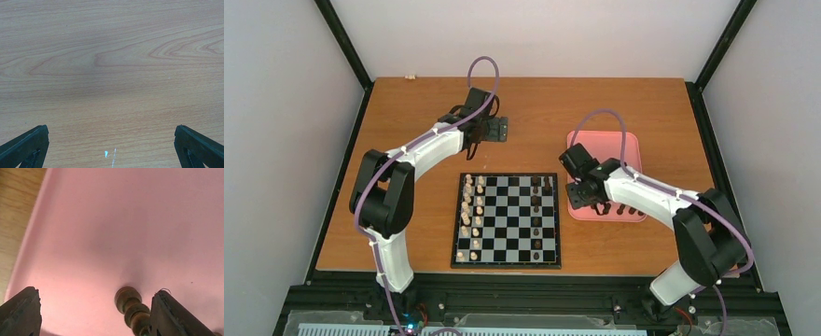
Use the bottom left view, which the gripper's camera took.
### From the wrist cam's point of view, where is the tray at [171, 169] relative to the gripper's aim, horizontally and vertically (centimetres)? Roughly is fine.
right by 5 / up by 4

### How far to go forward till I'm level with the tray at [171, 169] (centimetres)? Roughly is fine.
7

